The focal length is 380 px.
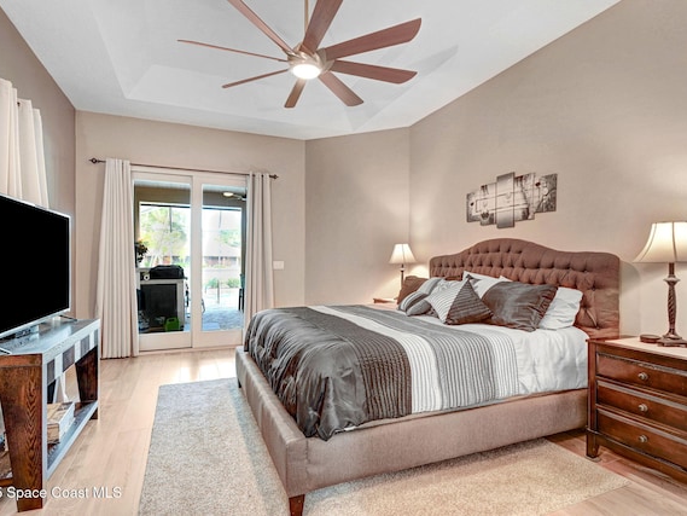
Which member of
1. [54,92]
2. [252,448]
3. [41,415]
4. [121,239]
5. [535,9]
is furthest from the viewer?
[121,239]

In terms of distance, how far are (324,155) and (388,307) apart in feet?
8.40

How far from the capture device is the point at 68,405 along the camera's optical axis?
250 cm

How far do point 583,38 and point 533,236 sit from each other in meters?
1.63

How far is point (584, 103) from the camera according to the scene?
119 inches

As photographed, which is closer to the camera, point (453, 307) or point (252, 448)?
point (252, 448)

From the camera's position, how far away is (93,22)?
2.91 metres

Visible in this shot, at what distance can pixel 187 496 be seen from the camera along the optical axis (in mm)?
1937

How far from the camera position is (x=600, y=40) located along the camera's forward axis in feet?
9.50

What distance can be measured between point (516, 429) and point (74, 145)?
527cm

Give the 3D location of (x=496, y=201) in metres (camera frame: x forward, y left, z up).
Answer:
(3.85, -1.56, 0.58)

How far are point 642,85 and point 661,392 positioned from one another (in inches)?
81.1

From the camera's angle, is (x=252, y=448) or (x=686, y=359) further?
(x=252, y=448)

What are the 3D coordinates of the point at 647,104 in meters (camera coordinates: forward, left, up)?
(2.62, -2.11, 1.06)

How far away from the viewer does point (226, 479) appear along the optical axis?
209cm

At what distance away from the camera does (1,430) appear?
230 cm

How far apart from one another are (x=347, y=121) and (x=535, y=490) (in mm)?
4438

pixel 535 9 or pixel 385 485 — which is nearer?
pixel 385 485

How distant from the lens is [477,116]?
13.5 feet

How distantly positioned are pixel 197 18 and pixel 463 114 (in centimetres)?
287

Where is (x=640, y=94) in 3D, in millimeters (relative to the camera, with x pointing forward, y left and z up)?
(2657, -2090, 1147)

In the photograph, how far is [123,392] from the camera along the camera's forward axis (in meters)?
3.43

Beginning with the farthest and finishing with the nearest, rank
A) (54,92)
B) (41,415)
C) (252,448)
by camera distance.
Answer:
(54,92) → (252,448) → (41,415)
